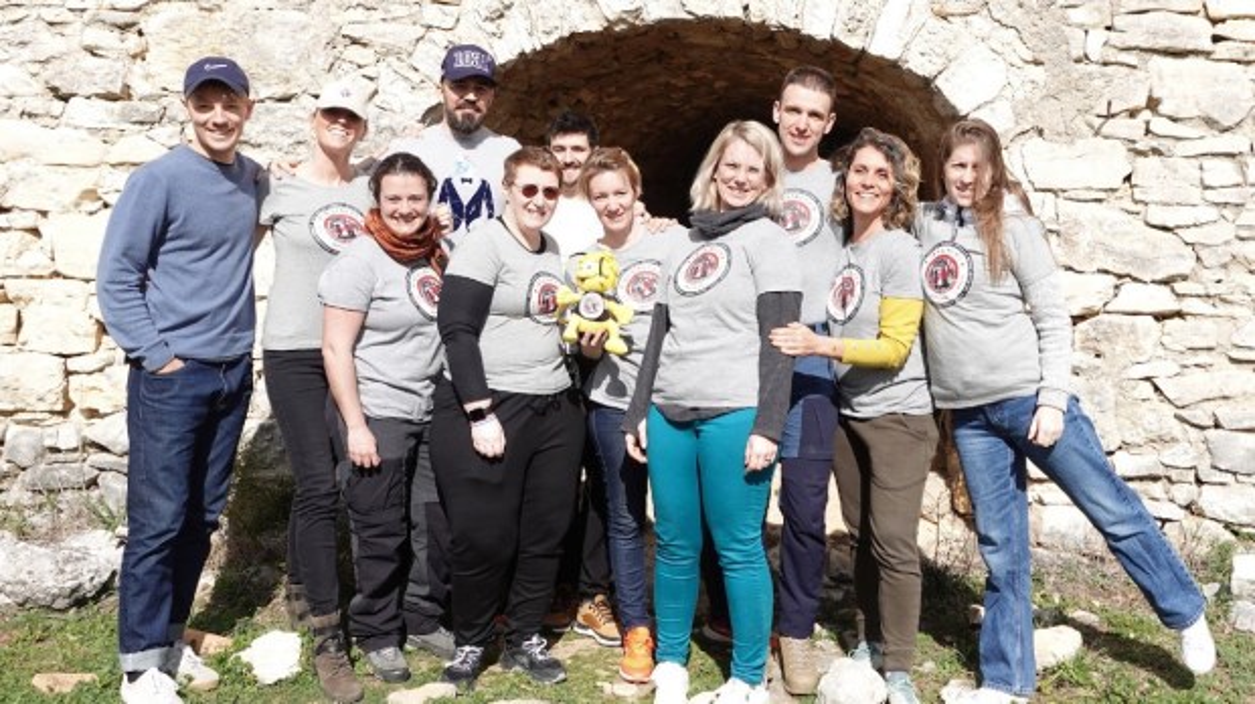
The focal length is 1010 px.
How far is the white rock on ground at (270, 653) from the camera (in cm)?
331.1
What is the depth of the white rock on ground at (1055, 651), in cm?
339.8
